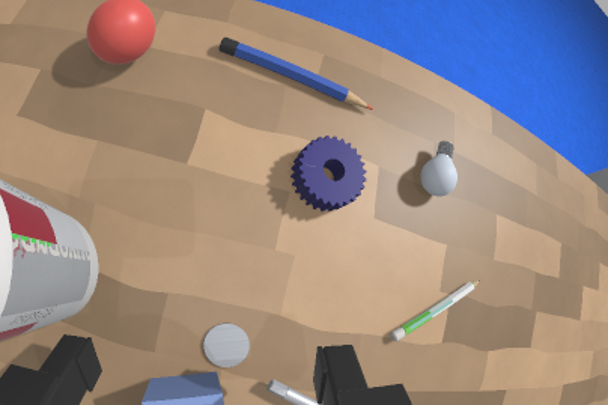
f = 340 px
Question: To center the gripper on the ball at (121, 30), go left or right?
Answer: left

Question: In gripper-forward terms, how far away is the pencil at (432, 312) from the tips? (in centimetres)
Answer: 5.9 centimeters

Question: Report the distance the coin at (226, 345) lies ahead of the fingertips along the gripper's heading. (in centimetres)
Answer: 3.8 centimeters

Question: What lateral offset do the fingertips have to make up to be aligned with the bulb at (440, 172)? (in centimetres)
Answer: right: 14.1 centimeters

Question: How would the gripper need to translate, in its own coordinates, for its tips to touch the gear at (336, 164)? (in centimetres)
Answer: right: 7.1 centimeters, up: 6.5 centimeters and forward: 8.9 centimeters

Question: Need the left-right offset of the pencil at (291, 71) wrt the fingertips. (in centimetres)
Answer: right: 4.6 centimeters

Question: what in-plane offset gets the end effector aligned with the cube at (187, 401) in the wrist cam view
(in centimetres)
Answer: left: 0.8 centimeters and down: 2.1 centimeters

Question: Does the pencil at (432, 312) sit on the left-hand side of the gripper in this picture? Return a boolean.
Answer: false

